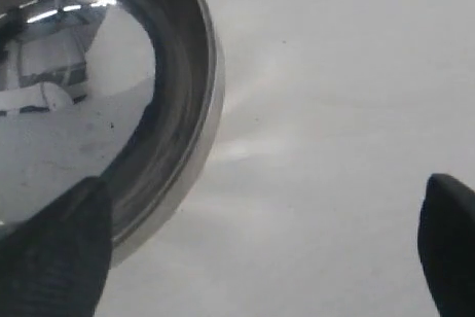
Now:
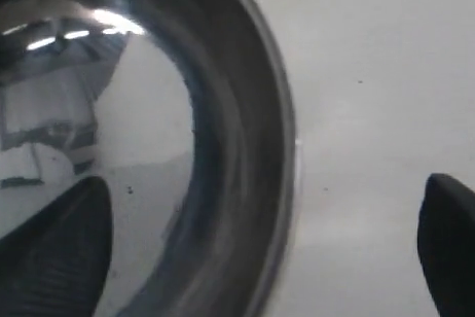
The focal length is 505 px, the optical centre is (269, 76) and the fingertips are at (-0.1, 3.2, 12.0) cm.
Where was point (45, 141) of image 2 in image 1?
[50, 80]
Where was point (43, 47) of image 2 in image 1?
[49, 17]
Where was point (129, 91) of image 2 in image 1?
[109, 45]
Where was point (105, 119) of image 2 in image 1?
[93, 66]
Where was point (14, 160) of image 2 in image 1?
[29, 94]
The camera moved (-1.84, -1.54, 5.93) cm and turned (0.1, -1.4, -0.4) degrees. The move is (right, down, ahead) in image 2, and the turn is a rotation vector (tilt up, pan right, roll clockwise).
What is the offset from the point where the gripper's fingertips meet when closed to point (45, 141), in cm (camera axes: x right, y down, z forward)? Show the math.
In image 1: (50, 80)
Lens distortion: small
With the camera's turn undone = (50, 80) rotated by (-0.1, 1.4, 0.4) degrees = (64, 79)
Disparity in y = 79 - 141 = -62 px
Pixels from centre = 79 - 76 = 3 px
Depth = (focal length × move down - pixels from centre × move ahead) / disparity = (505 × (-1.54) - 3 × 5.93) / (-62) = (-777.7 - 17.79) / (-62) = -795.49 / (-62) = 12.8 cm
Right of the camera = (x - centre x) × depth / focal length = (45 - 269) × 12.8 / 505 = -5.7 cm
Down from the camera = (y - centre y) × depth / focal length = (141 - 76) × 12.8 / 505 = 1.6 cm
From the fingertips = (right, down, depth) - fingertips = (-5.7, 1.6, 12.8) - (-0.1, 3.2, 12.0) = (-5.6, -1.6, 0.8) cm
Between the fingers? no
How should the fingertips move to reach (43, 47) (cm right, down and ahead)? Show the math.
In image 1: (49, 17)
Lens distortion: small
With the camera's turn undone = (49, 17) rotated by (-0.1, 1.4, 0.4) degrees = (64, 17)
Disparity in y = 17 - 47 = -30 px
Pixels from centre = 17 - 76 = -59 px
Depth = (focal length × move down - pixels from centre × move ahead) / disparity = (505 × (-1.54) - (-59) × 5.93) / (-30) = (-777.7 - (-349.87)) / (-30) = -427.83 / (-30) = 14.3 cm
Right of the camera = (x - centre x) × depth / focal length = (43 - 269) × 14.3 / 505 = -6.4 cm
Down from the camera = (y - centre y) × depth / focal length = (47 - 76) × 14.3 / 505 = -0.8 cm
From the fingertips = (right, down, depth) - fingertips = (-6.4, -0.8, 14.3) - (-0.1, 3.2, 12.0) = (-6.3, -4.0, 2.3) cm
Between the fingers? no
